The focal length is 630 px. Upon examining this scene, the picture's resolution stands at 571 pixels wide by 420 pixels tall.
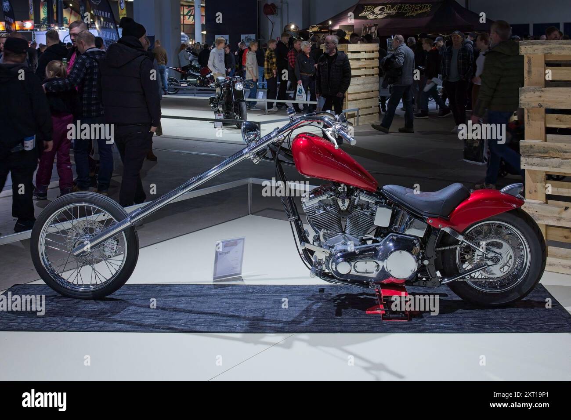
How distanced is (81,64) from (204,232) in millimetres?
2221

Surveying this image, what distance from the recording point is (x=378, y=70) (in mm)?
13836

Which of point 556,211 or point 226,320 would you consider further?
point 556,211

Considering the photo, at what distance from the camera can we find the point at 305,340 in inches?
135

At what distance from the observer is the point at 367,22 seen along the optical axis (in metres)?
22.1

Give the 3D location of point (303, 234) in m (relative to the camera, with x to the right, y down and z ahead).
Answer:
(0.11, 0.15, 3.71)

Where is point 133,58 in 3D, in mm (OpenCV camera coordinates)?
(-1327, -1323, 5492)

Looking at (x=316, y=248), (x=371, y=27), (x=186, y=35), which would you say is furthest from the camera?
(x=186, y=35)

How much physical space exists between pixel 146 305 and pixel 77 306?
0.42 metres

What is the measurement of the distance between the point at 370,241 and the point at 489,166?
3.62 m

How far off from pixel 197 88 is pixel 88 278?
55.7 feet

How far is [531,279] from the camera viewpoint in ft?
12.2

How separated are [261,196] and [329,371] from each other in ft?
13.3

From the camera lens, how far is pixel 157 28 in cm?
2552

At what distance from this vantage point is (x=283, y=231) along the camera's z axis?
5527mm

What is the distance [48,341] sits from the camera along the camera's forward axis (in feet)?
11.3

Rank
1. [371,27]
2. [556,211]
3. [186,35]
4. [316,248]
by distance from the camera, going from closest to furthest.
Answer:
[316,248]
[556,211]
[371,27]
[186,35]

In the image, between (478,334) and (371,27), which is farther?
(371,27)

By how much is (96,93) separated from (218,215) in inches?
70.6

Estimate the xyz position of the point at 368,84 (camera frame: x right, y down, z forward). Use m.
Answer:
(1.76, -2.66, 13.31)

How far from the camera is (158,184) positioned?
755cm

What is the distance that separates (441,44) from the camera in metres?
15.2

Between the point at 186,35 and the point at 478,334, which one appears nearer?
the point at 478,334
